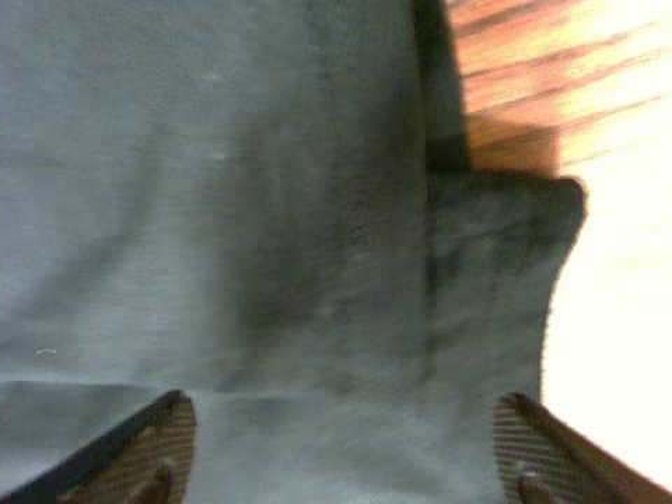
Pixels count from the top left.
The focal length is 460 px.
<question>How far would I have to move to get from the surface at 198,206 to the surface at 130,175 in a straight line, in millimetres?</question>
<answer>20 mm</answer>
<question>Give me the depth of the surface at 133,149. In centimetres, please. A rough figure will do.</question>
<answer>12 cm</answer>
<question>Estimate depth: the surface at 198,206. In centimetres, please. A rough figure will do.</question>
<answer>12 cm</answer>
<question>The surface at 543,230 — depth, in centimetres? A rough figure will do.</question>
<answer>12 cm</answer>
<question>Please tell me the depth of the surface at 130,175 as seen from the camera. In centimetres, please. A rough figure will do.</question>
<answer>12 cm</answer>
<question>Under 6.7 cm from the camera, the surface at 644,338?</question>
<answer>No</answer>
